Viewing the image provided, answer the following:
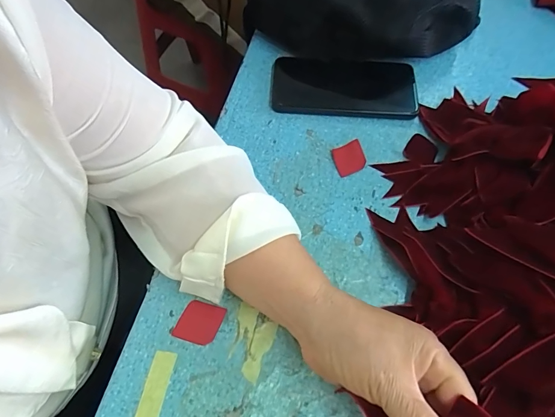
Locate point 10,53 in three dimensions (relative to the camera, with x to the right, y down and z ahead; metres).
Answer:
(-0.129, -0.075, 0.177)

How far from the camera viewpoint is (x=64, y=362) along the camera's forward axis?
25.6cm

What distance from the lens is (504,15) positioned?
1.621 ft

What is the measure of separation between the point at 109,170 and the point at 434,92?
35.9 centimetres

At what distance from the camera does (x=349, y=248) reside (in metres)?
0.348

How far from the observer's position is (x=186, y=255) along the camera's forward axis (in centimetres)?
28.2

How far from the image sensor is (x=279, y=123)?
404 mm

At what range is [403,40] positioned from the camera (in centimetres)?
38.9

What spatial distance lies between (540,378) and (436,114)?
271mm

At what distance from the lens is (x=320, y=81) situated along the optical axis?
1.543 feet

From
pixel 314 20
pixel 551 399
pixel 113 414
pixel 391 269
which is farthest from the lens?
pixel 314 20

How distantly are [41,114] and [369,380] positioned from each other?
0.804 feet

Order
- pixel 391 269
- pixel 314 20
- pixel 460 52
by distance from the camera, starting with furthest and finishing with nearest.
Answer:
pixel 460 52 → pixel 314 20 → pixel 391 269

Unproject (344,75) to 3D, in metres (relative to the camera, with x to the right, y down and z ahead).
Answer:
(0.081, -0.162, 0.448)

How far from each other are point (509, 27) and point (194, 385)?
0.563 m

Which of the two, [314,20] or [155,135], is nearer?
[155,135]

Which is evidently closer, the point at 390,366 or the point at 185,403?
the point at 390,366

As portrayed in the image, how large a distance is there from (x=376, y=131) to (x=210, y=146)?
0.195 m

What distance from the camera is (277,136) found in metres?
0.397

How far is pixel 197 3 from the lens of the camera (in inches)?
28.45

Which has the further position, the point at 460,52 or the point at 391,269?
the point at 460,52

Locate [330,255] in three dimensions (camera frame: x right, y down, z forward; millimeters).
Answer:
(50, 44, 345)

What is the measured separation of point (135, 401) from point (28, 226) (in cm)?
16.3
